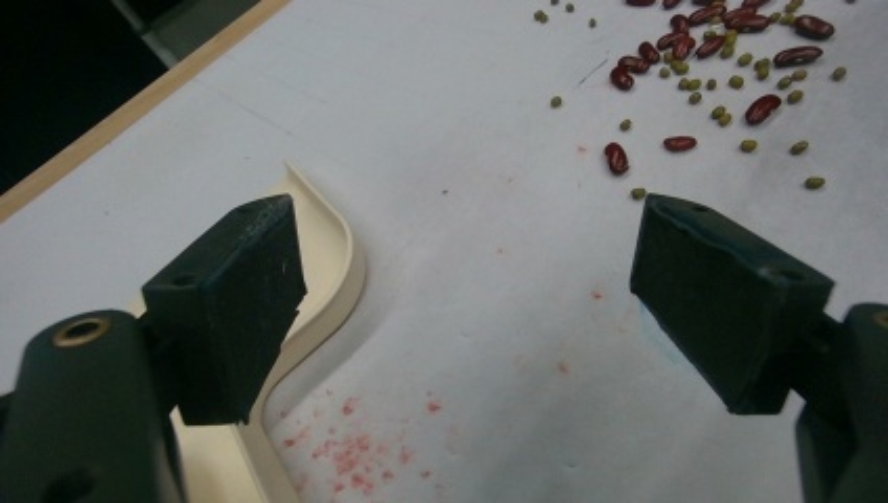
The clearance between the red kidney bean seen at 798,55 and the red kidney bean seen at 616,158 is 7.5 cm.
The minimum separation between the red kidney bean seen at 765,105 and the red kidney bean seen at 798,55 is 2.1 cm.
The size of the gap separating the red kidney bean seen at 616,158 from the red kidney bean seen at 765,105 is 4.8 cm.
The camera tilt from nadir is 38 degrees.
